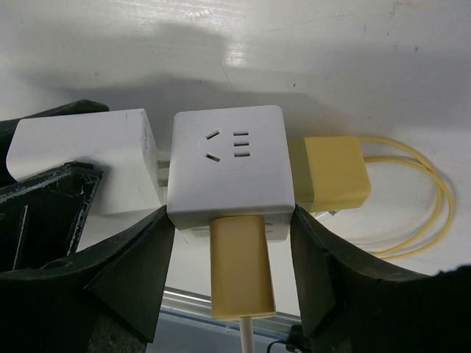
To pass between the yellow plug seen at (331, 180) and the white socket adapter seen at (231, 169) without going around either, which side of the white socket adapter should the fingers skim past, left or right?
right
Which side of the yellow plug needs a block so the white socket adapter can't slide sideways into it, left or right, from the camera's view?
left
